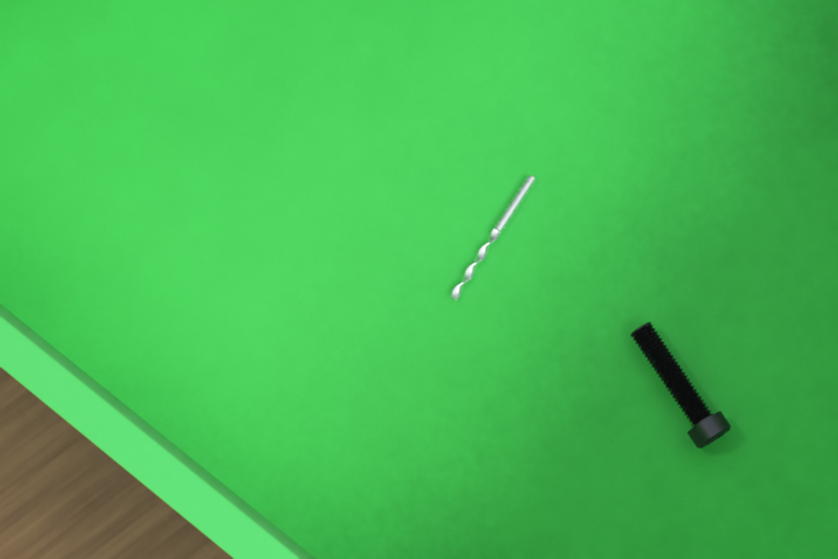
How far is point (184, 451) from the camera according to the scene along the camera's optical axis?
0.430 meters

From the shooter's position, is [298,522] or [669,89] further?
[669,89]

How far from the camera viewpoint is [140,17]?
0.475m

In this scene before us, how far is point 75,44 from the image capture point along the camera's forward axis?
47.3 centimetres

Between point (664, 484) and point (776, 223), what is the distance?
0.094 metres

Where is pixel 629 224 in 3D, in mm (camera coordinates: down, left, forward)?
(-18, -69, 444)

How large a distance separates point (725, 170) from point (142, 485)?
216 mm

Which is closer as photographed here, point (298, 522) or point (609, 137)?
point (298, 522)

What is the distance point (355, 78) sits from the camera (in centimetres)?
46.4

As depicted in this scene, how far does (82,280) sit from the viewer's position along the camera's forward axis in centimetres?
44.8

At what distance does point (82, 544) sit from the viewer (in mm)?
426

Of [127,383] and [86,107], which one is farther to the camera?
[86,107]

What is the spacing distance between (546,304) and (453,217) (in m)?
0.043

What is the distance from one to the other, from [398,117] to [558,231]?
67 mm

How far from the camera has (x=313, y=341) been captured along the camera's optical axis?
0.438 meters

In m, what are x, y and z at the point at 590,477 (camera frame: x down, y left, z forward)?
(0.062, -0.053, 0.421)

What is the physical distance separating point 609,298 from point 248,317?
0.118 m

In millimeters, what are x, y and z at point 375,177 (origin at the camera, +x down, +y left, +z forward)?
(-34, 14, 453)

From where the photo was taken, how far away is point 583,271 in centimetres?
44.0

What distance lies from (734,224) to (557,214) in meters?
0.058

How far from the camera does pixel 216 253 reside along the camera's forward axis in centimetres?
44.8
